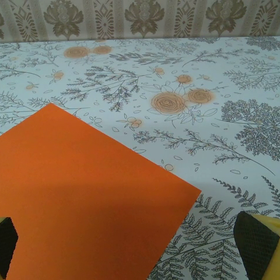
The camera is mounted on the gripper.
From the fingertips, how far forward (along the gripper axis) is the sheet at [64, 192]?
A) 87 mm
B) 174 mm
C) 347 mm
A) 87 mm
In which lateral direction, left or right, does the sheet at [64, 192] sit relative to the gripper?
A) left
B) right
A) left
